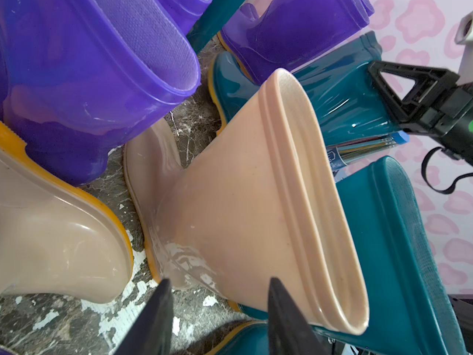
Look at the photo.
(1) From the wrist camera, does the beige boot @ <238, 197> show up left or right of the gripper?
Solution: right
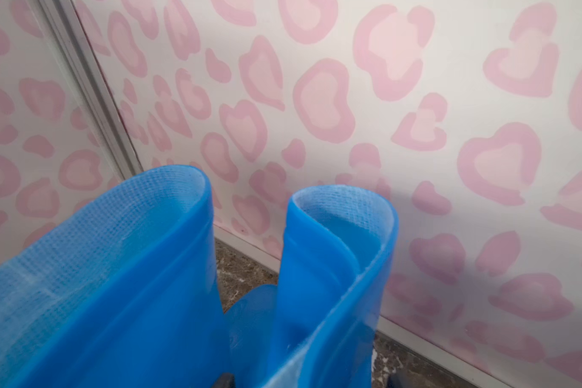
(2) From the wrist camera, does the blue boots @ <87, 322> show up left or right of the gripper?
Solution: left
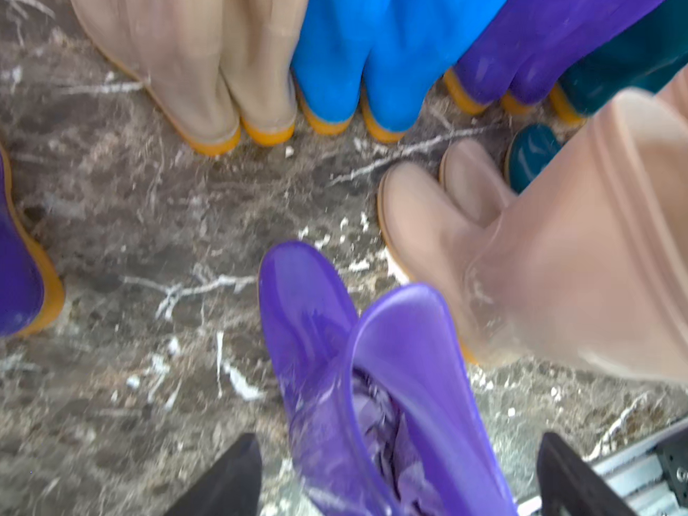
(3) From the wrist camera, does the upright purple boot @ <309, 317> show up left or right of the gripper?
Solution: left
